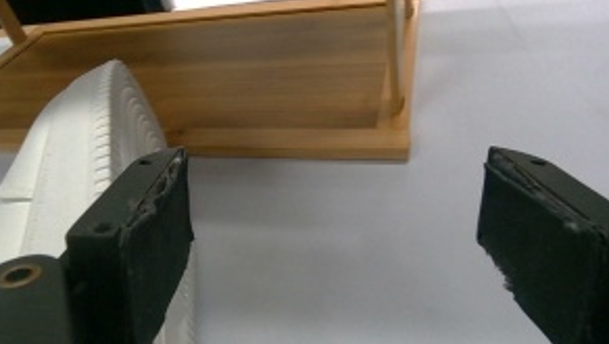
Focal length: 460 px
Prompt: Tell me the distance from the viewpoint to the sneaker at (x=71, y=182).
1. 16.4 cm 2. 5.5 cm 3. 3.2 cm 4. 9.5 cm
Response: 1

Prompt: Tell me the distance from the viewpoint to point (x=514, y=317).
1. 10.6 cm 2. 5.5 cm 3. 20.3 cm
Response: 3

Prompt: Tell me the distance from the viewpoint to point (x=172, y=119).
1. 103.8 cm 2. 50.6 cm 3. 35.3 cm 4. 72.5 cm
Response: 3

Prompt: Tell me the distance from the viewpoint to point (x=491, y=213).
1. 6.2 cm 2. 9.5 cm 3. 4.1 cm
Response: 2

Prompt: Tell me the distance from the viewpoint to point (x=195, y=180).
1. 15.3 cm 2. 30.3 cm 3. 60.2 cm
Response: 2

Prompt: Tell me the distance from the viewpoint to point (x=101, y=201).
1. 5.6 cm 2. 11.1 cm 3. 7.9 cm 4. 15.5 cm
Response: 3

